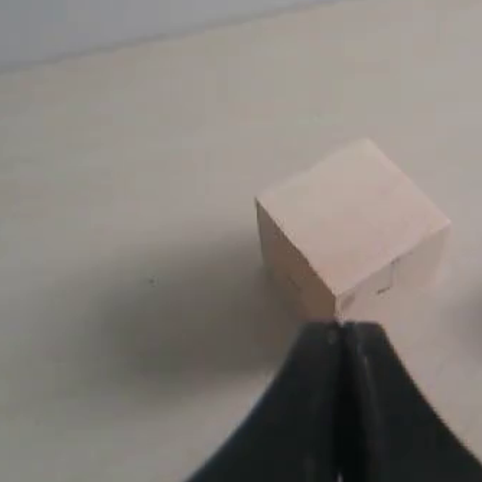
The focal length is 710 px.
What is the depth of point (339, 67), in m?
0.58
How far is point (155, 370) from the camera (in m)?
0.42
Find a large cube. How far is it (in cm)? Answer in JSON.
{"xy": [351, 235], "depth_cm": 38.8}
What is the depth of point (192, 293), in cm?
45.2
